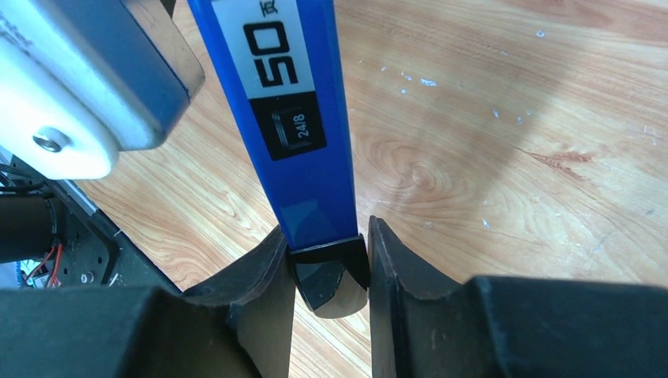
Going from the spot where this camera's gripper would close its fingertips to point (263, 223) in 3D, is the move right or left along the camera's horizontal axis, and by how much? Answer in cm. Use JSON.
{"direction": "left", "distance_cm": 3.9}

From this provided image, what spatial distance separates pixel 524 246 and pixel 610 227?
0.03m

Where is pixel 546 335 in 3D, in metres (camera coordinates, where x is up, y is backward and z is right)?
(-0.013, -0.030, 0.020)

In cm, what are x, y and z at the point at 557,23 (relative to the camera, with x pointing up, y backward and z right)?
(7.5, -15.3, 10.4)

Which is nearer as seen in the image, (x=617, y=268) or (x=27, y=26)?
(x=27, y=26)

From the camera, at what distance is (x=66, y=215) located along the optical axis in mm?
318

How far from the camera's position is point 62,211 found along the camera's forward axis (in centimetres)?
31.9

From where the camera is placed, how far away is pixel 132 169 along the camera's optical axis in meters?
0.29

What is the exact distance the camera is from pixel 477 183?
0.17 m

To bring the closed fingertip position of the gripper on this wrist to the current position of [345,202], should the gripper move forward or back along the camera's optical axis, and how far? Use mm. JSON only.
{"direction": "back", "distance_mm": 50}

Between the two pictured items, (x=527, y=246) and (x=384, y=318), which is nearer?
(x=384, y=318)

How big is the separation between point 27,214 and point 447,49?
366mm

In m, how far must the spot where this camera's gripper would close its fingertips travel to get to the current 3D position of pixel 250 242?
0.10

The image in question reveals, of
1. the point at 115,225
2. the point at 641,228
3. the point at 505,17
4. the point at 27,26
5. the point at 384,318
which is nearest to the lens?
the point at 27,26

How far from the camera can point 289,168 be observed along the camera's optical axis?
0.287ft

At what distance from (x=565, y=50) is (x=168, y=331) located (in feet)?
0.61

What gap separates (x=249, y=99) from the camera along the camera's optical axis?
0.07m

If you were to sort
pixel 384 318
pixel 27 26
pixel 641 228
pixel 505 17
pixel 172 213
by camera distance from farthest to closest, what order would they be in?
pixel 172 213
pixel 505 17
pixel 641 228
pixel 384 318
pixel 27 26

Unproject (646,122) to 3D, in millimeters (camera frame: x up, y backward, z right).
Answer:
(27, -139, 131)

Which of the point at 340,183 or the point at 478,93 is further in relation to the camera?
the point at 478,93

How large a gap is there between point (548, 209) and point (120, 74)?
170mm

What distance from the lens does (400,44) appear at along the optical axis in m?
0.19

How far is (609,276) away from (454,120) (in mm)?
97

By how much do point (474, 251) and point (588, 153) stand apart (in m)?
0.07

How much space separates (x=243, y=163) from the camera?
23.6 cm

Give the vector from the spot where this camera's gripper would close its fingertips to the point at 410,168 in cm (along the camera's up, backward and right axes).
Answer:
(2.8, -3.4, 4.9)

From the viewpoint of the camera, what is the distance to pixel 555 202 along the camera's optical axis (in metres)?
0.15
